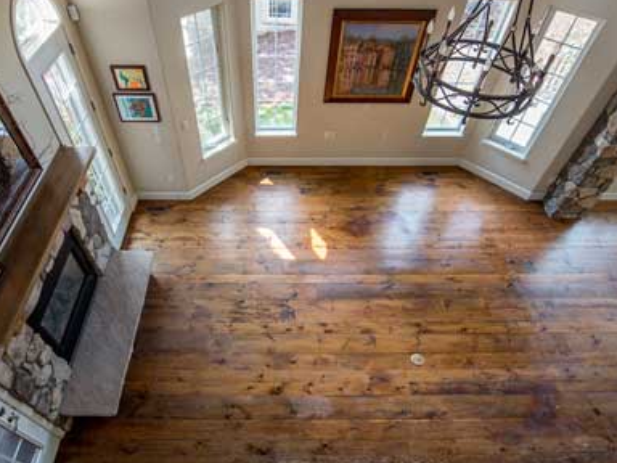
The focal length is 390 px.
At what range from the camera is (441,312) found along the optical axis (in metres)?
4.36

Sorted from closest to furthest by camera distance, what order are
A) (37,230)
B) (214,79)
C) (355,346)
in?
(37,230), (355,346), (214,79)

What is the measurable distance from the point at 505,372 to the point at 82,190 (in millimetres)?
4441

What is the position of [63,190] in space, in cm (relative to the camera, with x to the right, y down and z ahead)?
(-201, -34, 310)

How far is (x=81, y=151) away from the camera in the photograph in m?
3.42

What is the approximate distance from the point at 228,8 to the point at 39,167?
8.68 feet

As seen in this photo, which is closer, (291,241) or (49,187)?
(49,187)

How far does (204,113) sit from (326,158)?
1988 millimetres

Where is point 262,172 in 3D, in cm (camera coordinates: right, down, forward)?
(-71, -90, 589)

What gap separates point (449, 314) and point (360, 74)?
3154 mm

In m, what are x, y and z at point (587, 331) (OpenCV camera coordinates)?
(2.93, 1.06, 4.30)

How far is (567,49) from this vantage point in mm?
4543

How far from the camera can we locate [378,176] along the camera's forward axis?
236 inches

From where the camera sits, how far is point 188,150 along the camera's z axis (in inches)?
192

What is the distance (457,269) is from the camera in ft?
15.7

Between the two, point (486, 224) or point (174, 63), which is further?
point (486, 224)

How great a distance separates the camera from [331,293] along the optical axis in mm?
4432

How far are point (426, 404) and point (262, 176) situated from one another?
12.1ft

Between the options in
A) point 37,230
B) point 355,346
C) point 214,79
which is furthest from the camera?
point 214,79

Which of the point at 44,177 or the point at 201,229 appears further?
the point at 201,229

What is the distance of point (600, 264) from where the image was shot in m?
4.93

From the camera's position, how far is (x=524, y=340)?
13.7 ft

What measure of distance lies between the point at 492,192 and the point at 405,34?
102 inches
